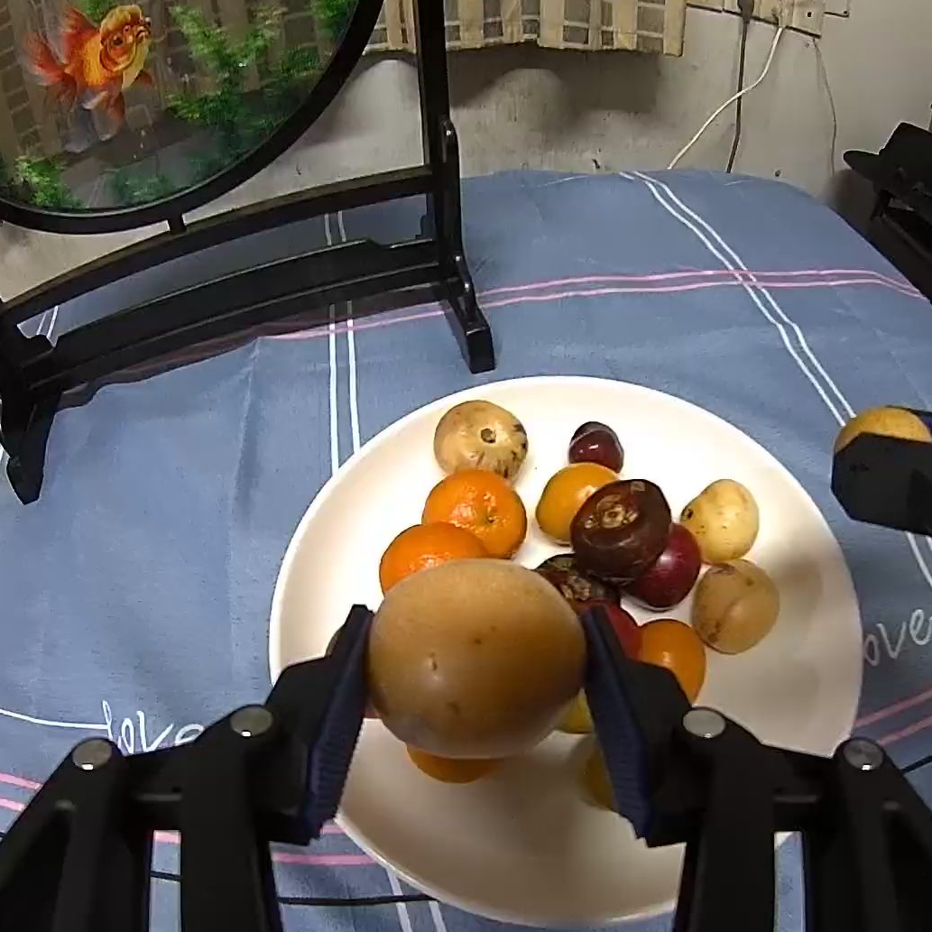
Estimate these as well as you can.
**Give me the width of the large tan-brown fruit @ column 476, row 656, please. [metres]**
0.042 metres

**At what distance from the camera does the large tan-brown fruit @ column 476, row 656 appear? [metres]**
0.094 metres

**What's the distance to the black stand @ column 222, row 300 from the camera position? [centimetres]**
33.5 centimetres

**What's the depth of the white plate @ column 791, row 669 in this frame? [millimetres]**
207 millimetres

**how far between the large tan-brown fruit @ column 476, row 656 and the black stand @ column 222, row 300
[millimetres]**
331 millimetres

